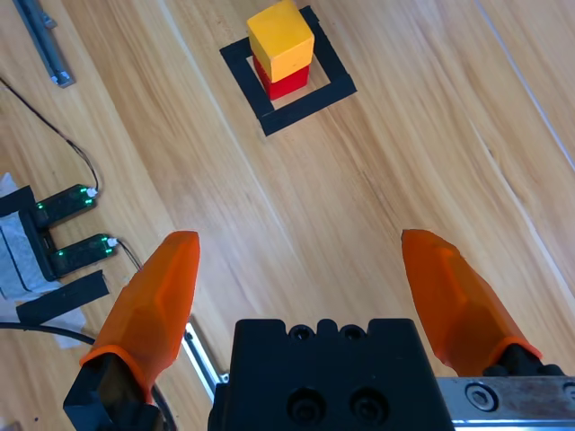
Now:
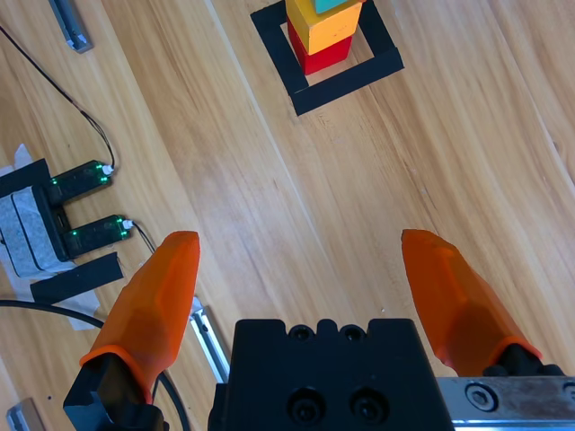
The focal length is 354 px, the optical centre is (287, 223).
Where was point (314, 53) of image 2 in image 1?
[276, 81]
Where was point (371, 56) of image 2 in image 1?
[328, 82]
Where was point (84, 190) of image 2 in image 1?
[70, 213]
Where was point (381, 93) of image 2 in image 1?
[338, 114]
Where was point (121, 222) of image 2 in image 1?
[106, 240]
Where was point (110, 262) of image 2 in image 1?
[96, 280]
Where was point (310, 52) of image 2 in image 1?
[273, 80]
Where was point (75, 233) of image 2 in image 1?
[61, 253]
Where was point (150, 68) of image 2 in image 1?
[129, 99]
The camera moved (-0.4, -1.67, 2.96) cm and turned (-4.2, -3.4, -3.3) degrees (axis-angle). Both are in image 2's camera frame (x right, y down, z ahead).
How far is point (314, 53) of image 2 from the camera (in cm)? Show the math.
Same point in image 1: (276, 81)
Lens distortion: small
With the camera's turn undone = (276, 81) rotated by (4.2, 3.4, 3.3) degrees = (306, 50)
Parallax in x = 306 - 314 = -8 px, too small to triangulate
Estimated depth: about 26.7 cm
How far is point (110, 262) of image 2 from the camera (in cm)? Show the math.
Same point in image 1: (96, 280)
Lens distortion: small
With the camera's turn undone = (96, 280) rotated by (4.2, 3.4, 3.3) degrees = (122, 242)
Parallax in y = 242 - 262 = -20 px
Pixels from centre = 242 - 223 = 19 px
Depth = (focal length * move down - pixels from centre * move ahead) / parallax = (354 * (-1.67) - 19 * 2.96) / (-20) = (-591.18 - 56.24) / (-20) = -647.42 / (-20) = 32.4 cm
